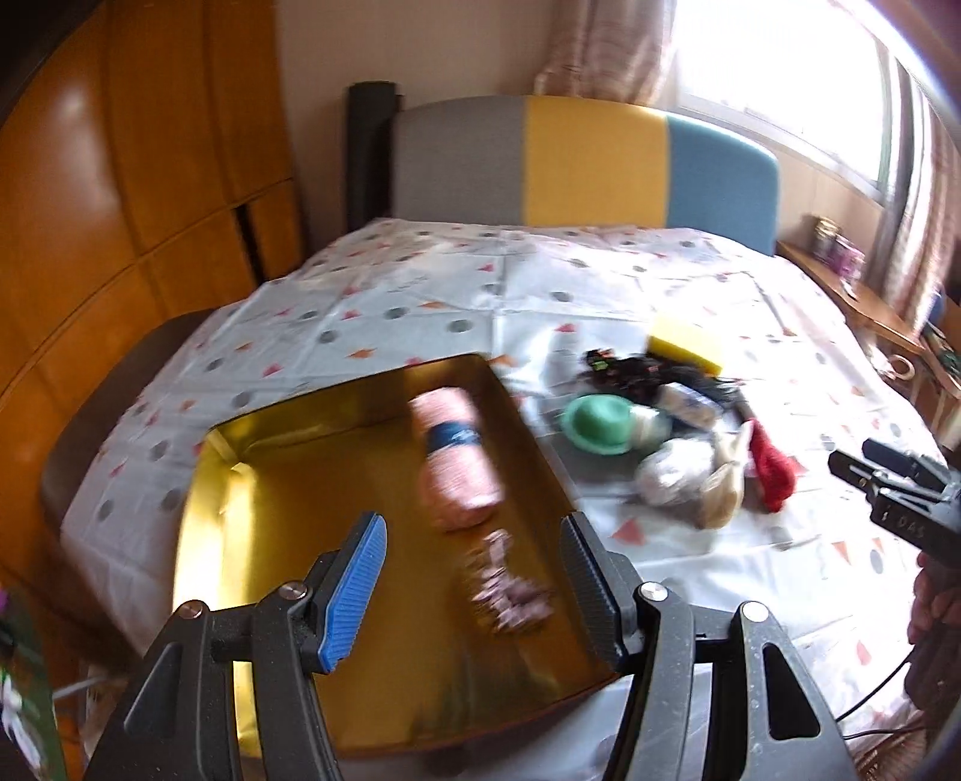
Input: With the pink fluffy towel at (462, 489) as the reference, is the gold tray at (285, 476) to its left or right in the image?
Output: left
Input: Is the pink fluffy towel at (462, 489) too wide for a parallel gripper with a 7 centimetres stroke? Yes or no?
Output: No.
